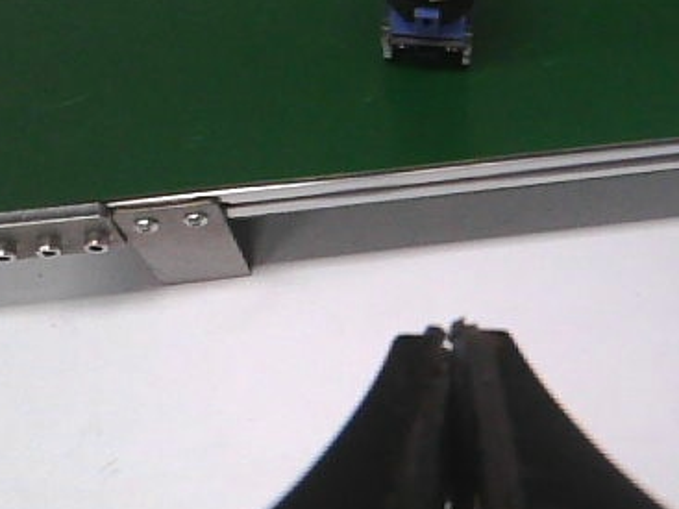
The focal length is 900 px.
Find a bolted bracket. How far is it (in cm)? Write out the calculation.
Pixel: (182, 239)
Opposite edges: (130, 245), (234, 238)
Span in the image = √((234 − 130)² + (245 − 238)²) = 104 px
Physical span ≈ 3.4 cm
Distance from the camera = focal length × physical span ÷ span in the image = 900 × 3.4 ÷ 104 = 29.4 cm
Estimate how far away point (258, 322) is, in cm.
34.4
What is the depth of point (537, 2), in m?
0.325
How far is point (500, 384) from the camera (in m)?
0.104
